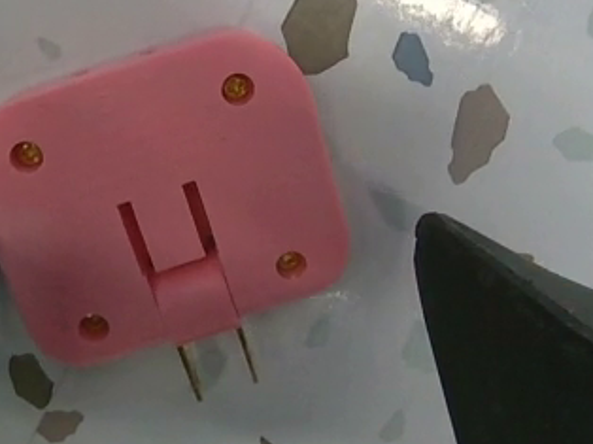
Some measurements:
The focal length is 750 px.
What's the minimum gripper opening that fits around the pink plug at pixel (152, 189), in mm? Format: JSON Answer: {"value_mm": 64}
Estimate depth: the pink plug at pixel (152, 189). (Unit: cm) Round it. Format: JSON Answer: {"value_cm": 14}
